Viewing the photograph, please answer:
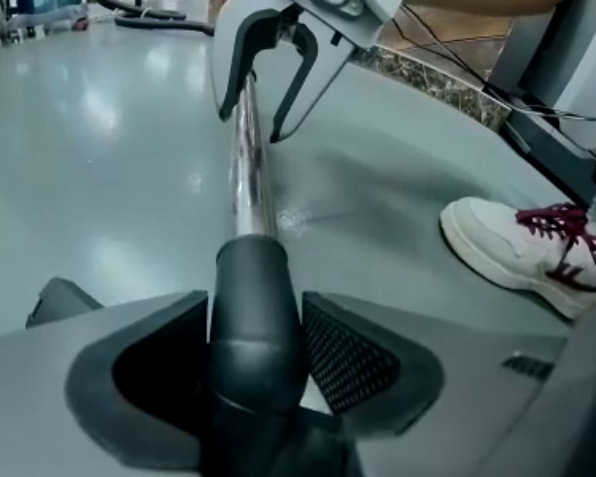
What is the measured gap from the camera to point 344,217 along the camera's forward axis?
26.0 centimetres

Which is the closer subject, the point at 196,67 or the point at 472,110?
the point at 196,67

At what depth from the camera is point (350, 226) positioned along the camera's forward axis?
0.25m

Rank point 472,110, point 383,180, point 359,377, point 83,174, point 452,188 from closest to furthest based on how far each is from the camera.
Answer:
point 359,377
point 83,174
point 383,180
point 452,188
point 472,110

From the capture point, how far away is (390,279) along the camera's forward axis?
23.0 centimetres

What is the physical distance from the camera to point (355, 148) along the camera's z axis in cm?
35.7

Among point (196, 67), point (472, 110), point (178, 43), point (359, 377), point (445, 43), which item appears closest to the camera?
point (359, 377)

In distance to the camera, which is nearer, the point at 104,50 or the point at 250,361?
the point at 250,361

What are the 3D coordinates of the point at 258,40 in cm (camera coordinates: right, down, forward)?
(-2.9, -16.9, 15.9)

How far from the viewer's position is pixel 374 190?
30.5 centimetres

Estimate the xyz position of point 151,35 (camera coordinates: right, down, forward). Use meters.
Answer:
(-0.496, -0.692, 0.536)

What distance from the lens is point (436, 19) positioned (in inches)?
23.11

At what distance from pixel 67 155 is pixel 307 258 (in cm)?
29.1

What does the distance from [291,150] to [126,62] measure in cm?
47.5

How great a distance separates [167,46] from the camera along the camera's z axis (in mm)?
485

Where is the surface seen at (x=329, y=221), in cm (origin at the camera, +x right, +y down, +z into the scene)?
(3.3, -1.7, 25.0)

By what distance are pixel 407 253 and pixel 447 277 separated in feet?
0.17

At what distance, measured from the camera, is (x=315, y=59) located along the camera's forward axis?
149 millimetres

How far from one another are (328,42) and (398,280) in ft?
0.71

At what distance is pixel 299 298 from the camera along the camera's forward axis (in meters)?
0.19

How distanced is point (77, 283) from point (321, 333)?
17.4 cm

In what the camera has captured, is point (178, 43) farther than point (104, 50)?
Yes

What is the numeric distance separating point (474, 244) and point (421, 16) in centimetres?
88.8
